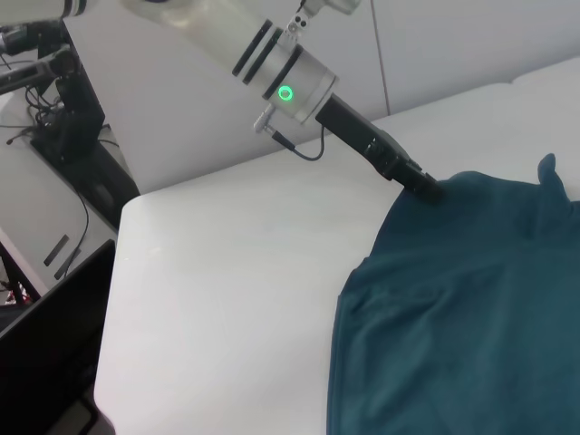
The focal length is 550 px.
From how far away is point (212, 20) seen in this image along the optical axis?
18.53 inches

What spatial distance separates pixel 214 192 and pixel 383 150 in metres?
0.299

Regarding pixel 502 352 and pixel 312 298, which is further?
pixel 312 298

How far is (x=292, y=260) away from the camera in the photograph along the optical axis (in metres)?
0.572

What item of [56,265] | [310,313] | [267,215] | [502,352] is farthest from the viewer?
[56,265]

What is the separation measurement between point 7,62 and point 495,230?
4.579ft

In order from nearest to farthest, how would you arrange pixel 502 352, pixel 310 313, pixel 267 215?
pixel 502 352, pixel 310 313, pixel 267 215

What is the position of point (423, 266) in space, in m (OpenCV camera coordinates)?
(0.116, 0.044, 0.499)

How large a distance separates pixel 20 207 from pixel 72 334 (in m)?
1.123

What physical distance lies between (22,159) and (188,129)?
1091 millimetres

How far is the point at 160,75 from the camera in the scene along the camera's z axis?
749 mm

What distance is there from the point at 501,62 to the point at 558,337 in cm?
56.6

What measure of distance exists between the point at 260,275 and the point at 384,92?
1.310ft

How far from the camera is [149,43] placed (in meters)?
0.725

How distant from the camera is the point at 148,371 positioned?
1.590 feet

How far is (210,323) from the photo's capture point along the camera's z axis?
0.517 metres

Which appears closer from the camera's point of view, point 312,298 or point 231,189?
point 312,298

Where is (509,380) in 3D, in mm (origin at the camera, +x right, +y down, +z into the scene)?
(146, 110, 378)

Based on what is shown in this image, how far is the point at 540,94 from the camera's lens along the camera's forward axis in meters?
0.760

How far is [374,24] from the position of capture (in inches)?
30.38

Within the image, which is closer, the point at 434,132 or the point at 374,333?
the point at 374,333

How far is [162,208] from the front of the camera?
762 mm

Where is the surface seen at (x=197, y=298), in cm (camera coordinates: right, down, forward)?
(-10.0, 8.1, 55.7)
